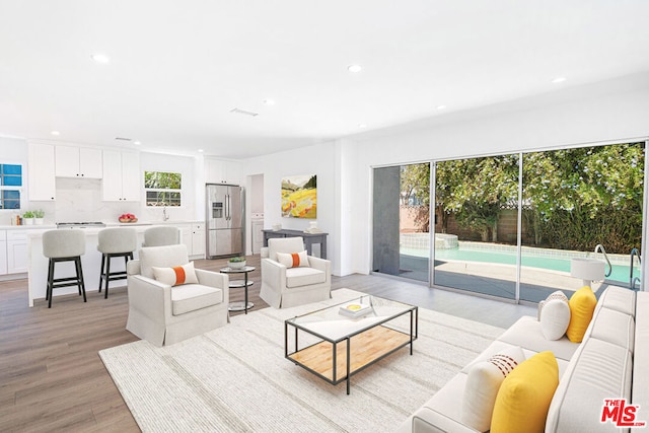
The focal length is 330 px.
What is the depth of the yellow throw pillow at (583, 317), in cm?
216.0
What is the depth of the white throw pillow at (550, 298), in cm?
242.6
